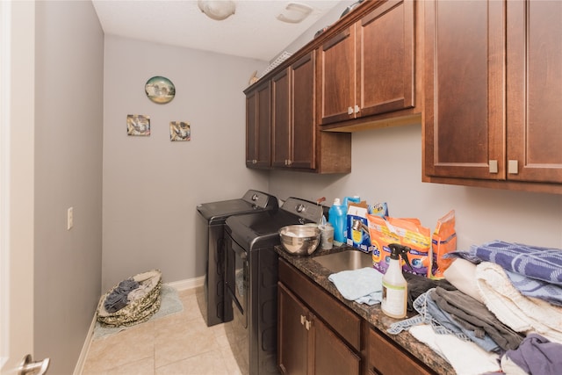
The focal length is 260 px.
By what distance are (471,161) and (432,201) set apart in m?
0.53

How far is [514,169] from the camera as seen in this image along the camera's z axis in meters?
0.81

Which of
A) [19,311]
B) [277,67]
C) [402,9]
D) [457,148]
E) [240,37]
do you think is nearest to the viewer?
[19,311]

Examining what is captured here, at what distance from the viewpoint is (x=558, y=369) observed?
578mm

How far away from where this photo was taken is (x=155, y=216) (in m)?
2.83

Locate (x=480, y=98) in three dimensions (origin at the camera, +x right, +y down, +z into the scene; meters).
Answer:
(0.68, -0.30, 0.88)

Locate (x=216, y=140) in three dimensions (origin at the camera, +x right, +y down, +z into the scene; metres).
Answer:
(-0.76, -0.55, 3.05)

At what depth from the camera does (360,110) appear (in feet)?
4.58

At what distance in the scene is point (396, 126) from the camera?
1.59 metres

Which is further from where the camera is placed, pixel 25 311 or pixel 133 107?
pixel 133 107

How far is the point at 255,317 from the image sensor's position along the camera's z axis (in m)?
1.64

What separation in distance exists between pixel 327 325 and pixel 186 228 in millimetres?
2191

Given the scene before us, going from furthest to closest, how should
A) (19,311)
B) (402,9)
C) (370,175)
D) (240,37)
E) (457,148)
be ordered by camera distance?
(240,37) → (370,175) → (402,9) → (457,148) → (19,311)

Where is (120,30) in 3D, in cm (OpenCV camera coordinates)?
(-154, -151, 248)

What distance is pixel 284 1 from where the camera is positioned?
79.9 inches

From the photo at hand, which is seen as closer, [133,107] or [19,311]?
[19,311]

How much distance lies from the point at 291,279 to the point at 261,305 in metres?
0.33

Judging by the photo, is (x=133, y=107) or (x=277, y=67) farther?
(x=133, y=107)

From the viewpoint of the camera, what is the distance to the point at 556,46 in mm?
710

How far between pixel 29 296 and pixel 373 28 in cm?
166

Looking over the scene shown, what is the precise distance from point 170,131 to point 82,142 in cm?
105

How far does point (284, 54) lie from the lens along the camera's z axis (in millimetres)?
2316

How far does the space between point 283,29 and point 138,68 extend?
1528 mm
